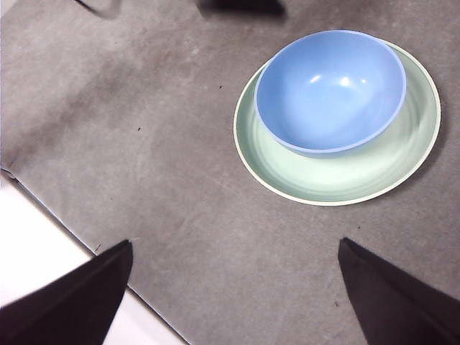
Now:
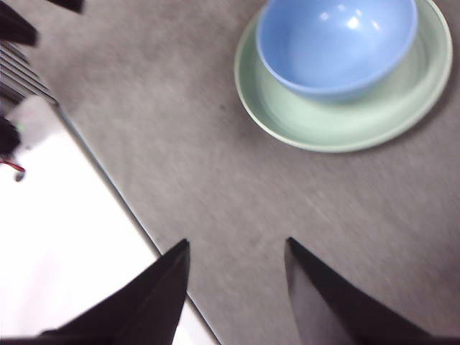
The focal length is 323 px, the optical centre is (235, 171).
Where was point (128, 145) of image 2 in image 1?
[63, 178]
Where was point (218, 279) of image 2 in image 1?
[152, 266]
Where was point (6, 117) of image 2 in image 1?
out of view
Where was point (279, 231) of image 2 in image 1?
[197, 213]
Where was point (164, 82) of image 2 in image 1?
[88, 121]
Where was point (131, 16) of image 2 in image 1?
[55, 77]
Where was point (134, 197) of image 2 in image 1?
[72, 219]
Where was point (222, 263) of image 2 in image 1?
[154, 252]
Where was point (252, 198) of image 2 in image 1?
[172, 193]
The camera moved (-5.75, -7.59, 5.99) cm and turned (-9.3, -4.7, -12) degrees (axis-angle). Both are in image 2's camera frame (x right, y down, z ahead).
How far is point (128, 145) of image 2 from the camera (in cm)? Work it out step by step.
In image 1: (63, 178)
Lens distortion: small
Without the rotation = (63, 178) rotated by (9.3, 4.7, 12) degrees = (100, 94)
Shift in y = 94 - 145 = -51 px
Pixels from centre = 94 - 171 = -77 px
Depth = (focal length * move down - pixels from centre * move ahead) / shift = (323 * (-7.59) - (-77) * 5.99) / (-51) = (-2451.57 - (-461.23)) / (-51) = -1990.34 / (-51) = 39.0 cm
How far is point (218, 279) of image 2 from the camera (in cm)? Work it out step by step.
In image 1: (152, 266)
Lens distortion: small
Without the rotation = (152, 266) rotated by (9.3, 4.7, 12) degrees = (170, 195)
Shift in y = 195 - 279 = -84 px
Pixels from centre = 195 - 171 = 24 px
Depth = (focal length * move down - pixels from centre * move ahead) / shift = (323 * (-7.59) - 24 * 5.99) / (-84) = (-2451.57 - 143.76) / (-84) = -2595.33 / (-84) = 30.9 cm
